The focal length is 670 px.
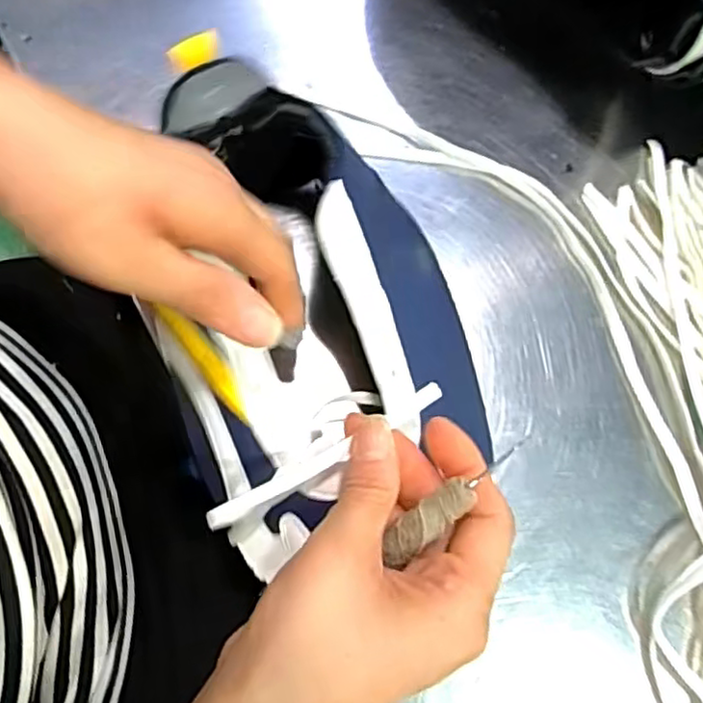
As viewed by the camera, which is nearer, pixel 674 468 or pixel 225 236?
pixel 225 236

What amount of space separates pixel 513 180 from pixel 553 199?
2.3 cm

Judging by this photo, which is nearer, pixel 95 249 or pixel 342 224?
pixel 95 249

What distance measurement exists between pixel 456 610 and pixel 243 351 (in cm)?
12.2

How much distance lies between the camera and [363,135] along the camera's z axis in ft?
1.200

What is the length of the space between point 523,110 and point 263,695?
0.320 m

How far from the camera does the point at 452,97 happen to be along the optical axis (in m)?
0.378

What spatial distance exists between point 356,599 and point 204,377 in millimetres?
116

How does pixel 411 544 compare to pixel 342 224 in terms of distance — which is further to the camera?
pixel 342 224

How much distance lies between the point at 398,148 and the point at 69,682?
0.326 metres

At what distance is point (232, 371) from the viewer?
27.1 cm

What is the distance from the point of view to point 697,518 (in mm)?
331

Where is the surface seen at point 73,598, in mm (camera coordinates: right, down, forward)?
(-139, 123, 323)

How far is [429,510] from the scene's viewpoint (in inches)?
9.52

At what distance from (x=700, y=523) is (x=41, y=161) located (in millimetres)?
318

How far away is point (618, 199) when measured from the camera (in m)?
0.364

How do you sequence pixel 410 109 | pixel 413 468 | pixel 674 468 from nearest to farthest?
pixel 413 468 → pixel 674 468 → pixel 410 109

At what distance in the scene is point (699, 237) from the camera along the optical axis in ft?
1.170

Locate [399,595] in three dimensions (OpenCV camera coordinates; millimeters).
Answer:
(14, 79, 221)

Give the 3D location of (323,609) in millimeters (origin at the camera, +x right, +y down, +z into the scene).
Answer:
(-10, 80, 211)

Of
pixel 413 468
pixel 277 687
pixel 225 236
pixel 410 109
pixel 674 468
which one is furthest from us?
pixel 410 109

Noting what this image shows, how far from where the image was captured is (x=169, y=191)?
21.0 centimetres

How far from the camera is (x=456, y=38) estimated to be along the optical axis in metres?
0.391
